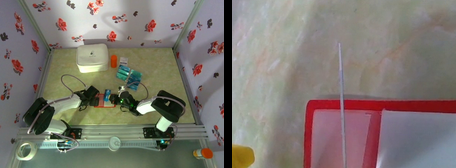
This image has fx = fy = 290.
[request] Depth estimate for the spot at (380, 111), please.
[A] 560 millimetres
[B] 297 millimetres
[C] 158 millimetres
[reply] C
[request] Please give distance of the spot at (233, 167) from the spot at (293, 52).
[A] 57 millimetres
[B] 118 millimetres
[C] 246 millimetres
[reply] B
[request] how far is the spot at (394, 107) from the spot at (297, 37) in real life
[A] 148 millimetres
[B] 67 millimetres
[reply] A
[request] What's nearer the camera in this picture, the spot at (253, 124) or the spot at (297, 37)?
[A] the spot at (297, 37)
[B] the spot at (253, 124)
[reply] A
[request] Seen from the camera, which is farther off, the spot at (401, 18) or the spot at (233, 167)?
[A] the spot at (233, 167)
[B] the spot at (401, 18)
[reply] A
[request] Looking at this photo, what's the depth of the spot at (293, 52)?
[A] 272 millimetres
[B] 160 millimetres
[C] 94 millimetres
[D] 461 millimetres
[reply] A
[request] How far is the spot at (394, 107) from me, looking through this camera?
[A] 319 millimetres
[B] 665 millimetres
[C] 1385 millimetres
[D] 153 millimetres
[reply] D
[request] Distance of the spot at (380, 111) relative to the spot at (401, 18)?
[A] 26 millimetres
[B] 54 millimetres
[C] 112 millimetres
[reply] B
